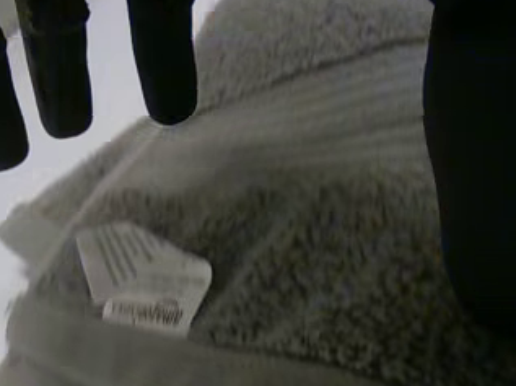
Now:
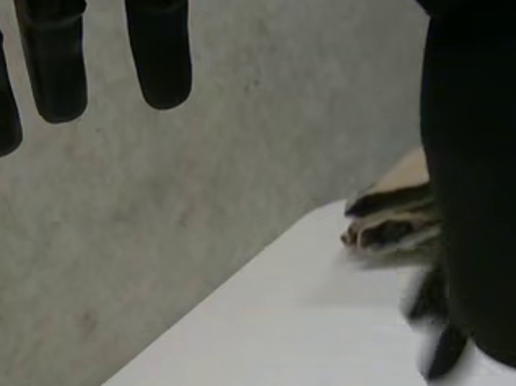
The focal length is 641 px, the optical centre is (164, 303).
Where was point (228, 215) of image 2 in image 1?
out of view
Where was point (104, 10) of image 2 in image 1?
out of view
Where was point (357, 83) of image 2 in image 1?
out of view
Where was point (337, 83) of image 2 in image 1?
out of view
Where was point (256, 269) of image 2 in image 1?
out of view
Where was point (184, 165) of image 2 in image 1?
out of view
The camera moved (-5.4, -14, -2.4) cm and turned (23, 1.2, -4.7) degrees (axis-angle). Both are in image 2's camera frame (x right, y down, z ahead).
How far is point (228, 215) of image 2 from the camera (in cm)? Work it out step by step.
In image 1: out of view, so can't triangulate
Depth by eye ≈ 91.6 cm
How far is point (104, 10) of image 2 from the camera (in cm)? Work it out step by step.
In image 1: out of view, so can't triangulate
Depth by eye ≈ 80.9 cm
